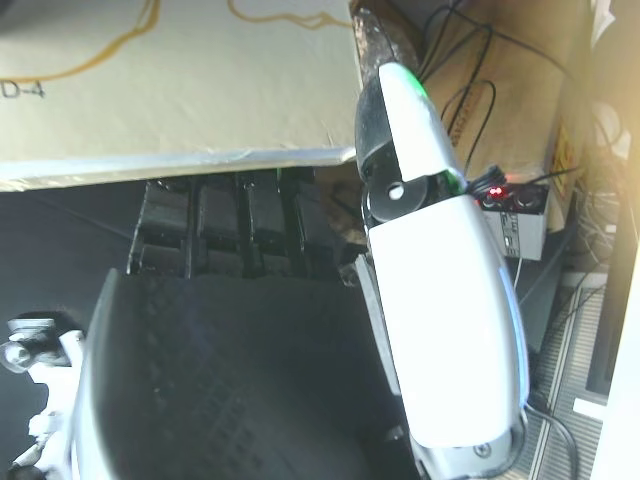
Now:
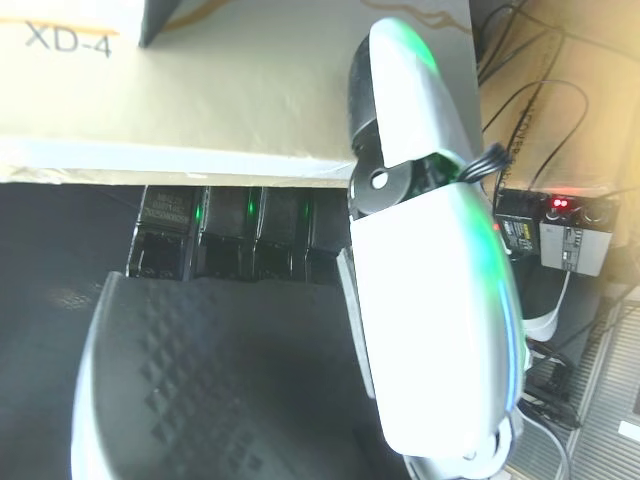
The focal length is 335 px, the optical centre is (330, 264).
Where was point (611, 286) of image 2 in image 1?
[569, 275]
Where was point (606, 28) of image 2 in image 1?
[529, 26]
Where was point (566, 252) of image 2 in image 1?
[507, 238]
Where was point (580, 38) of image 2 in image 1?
[506, 37]
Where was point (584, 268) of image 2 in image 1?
[526, 253]
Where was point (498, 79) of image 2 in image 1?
[437, 78]
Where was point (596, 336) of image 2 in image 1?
[559, 324]
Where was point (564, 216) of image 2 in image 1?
[499, 202]
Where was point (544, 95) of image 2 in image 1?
[477, 90]
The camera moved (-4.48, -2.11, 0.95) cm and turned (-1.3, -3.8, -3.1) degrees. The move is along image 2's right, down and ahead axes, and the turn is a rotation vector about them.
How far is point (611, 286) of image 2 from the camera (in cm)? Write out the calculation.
Match in image 1: (569, 275)
Lens distortion: too large to triangulate
Depth by eye ≈ 190.7 cm
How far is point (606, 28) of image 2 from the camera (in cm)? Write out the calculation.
Match in image 1: (529, 26)
Lens distortion: too large to triangulate
Depth by eye ≈ 50.4 cm
